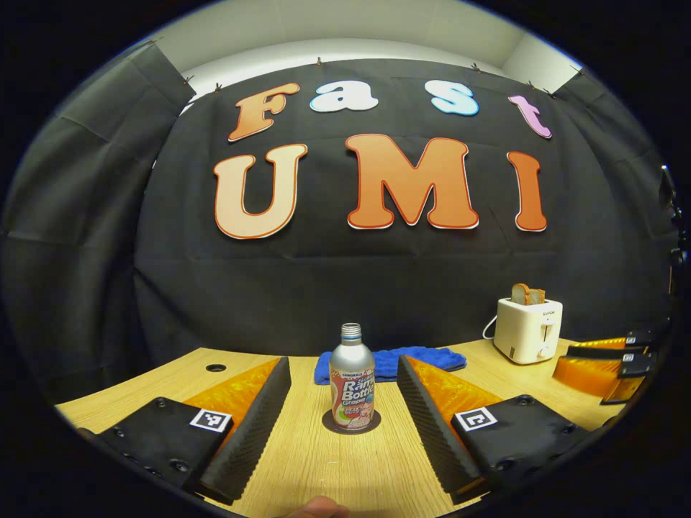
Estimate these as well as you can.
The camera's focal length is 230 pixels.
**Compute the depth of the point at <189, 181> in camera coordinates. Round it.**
65 cm, roughly.

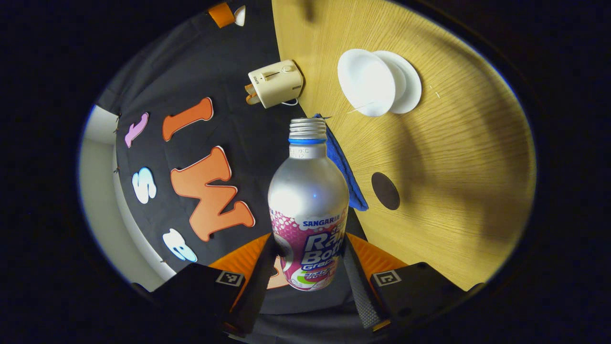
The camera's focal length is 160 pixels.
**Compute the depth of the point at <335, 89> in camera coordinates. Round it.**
27 cm, roughly.

